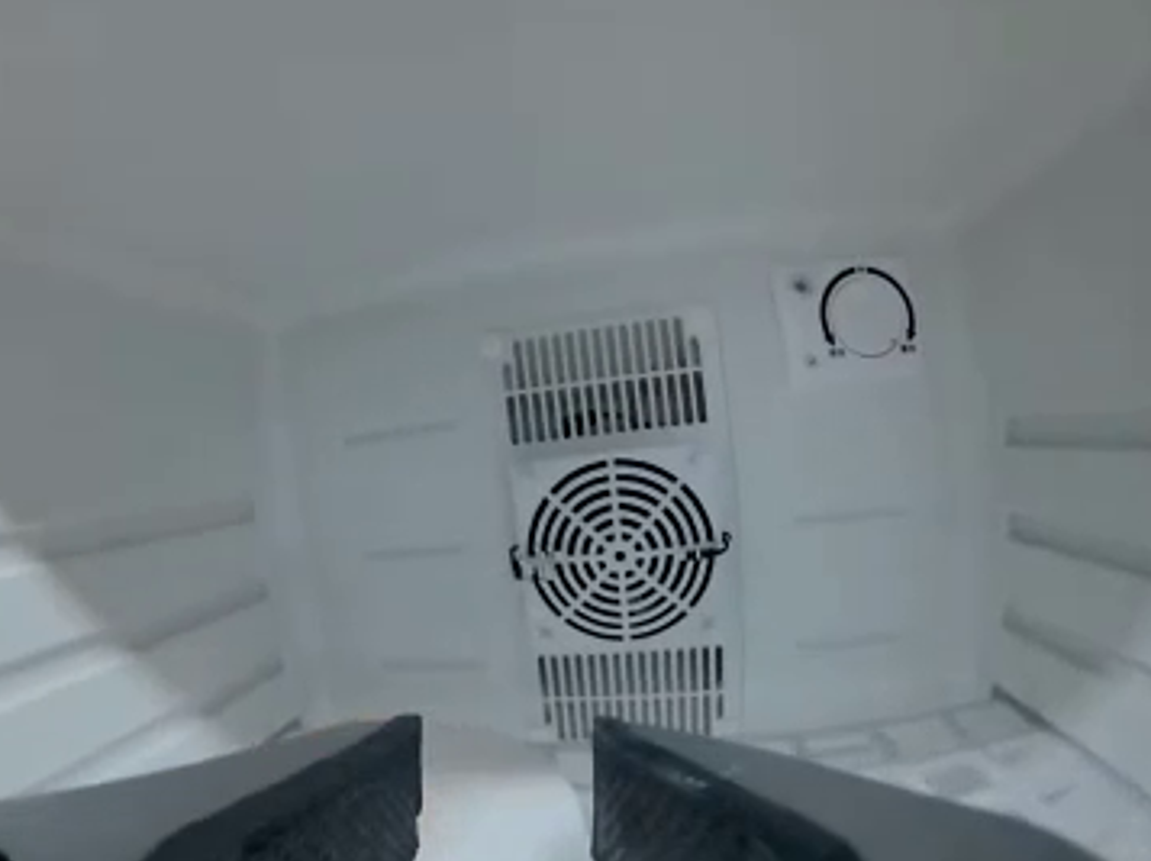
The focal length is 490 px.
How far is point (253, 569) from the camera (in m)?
0.225
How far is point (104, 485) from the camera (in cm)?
15.0
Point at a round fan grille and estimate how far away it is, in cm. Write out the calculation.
Location: (623, 546)
Edge pixels: (553, 615), (685, 482)
Apparent size = √((685 - 553)² + (615 - 482)²) = 187 px
Physical size ≈ 8.4 cm
Distance = focal length · physical size / apparent size = 490 · 8.4 / 187 = 22.0 cm
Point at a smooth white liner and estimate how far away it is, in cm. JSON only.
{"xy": [62, 456], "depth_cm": 13.3}
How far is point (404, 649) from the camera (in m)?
0.237
